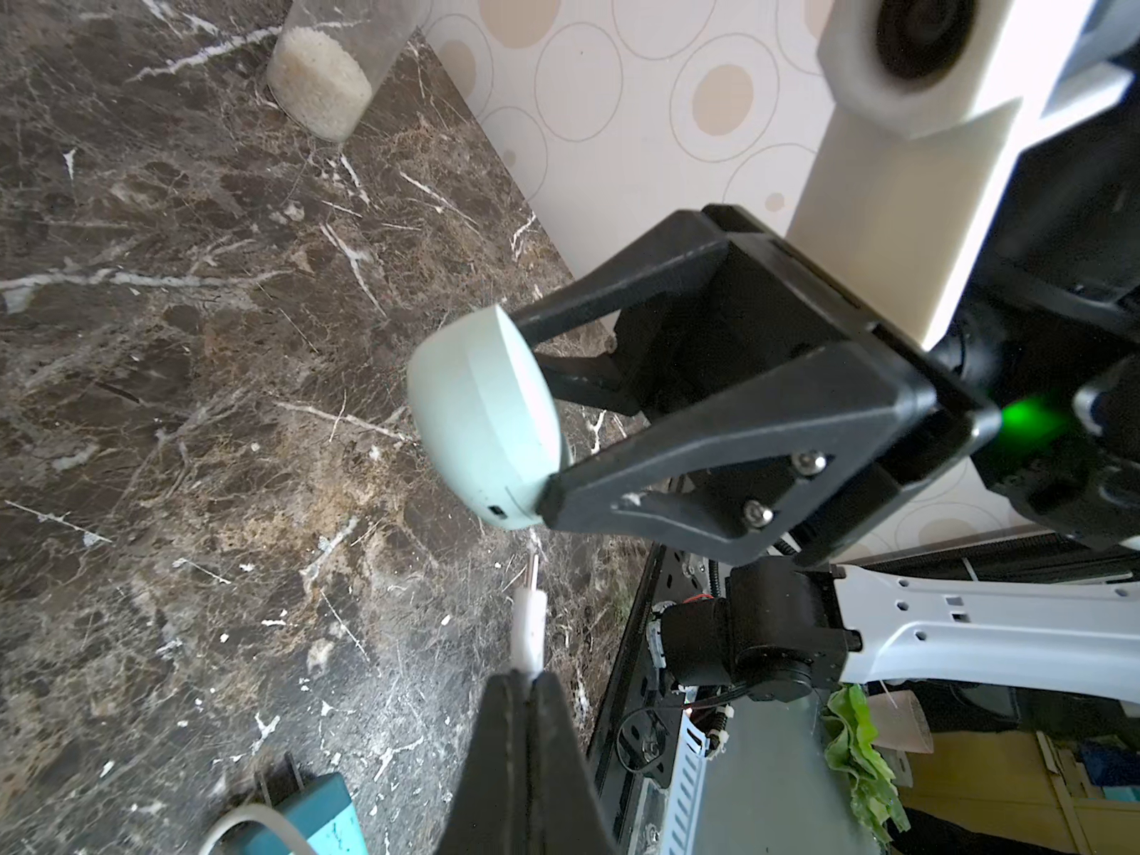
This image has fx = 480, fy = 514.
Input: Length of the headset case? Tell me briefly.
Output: Estimated 1.9 in.
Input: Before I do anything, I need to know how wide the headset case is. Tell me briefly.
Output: About 1.2 in.
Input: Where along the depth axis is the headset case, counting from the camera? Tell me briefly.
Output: Looks like 3.9 in.
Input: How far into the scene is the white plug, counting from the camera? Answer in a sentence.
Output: I'd say 3.9 in.
